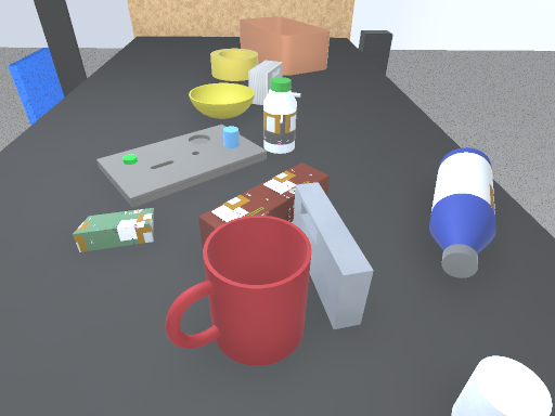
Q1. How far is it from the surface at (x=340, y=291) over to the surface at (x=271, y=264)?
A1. ~0.069 meters

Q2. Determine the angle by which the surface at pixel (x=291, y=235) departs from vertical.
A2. ~0 degrees

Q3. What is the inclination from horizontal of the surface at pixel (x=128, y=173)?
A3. ~0 degrees

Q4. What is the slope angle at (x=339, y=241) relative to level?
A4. ~0 degrees

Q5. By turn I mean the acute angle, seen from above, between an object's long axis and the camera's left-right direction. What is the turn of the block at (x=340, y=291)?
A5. ~76 degrees

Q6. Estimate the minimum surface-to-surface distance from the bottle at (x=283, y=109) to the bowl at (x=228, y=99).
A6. ~0.088 meters

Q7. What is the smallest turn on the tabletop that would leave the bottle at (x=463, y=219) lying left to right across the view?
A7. ~66 degrees

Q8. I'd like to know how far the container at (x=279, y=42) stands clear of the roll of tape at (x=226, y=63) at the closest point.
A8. ~0.040 meters

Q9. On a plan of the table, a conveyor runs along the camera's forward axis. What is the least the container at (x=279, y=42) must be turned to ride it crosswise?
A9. ~58 degrees

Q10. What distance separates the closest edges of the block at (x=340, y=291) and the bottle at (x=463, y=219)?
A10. ~0.089 meters

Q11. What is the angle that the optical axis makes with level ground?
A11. ~36 degrees

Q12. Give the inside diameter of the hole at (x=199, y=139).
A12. ~0.034 meters

